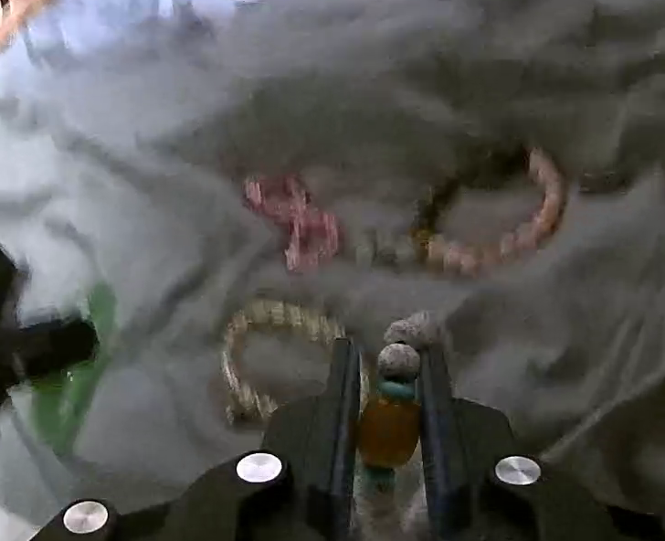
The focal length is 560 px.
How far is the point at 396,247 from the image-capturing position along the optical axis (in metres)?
0.227

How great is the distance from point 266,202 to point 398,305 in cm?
10.1

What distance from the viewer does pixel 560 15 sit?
263 mm

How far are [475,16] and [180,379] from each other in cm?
24.7

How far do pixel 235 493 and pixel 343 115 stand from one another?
0.744 ft

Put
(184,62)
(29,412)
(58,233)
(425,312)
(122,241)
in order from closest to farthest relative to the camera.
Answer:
(425,312), (29,412), (122,241), (58,233), (184,62)

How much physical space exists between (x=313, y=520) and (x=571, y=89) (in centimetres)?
22.2

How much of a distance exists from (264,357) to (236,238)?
0.069m

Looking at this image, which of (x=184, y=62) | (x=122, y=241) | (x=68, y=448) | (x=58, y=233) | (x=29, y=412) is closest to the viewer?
(x=68, y=448)

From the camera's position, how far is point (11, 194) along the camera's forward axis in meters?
0.373

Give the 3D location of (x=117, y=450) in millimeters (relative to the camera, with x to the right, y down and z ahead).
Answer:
(-89, 74, 212)

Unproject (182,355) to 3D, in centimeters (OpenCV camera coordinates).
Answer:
(-6.6, 3.7, 23.8)

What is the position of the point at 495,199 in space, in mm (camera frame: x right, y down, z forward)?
(68, -29, 227)

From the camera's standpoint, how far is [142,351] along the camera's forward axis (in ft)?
0.815

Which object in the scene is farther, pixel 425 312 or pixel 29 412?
pixel 29 412

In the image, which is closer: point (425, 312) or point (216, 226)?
point (425, 312)

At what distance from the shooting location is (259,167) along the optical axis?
301 mm

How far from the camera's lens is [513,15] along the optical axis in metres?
0.280

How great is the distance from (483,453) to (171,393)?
16.9cm

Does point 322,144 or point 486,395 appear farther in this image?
point 322,144

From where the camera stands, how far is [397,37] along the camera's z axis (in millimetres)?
304

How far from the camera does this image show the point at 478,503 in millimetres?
75

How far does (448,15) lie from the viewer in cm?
30.0
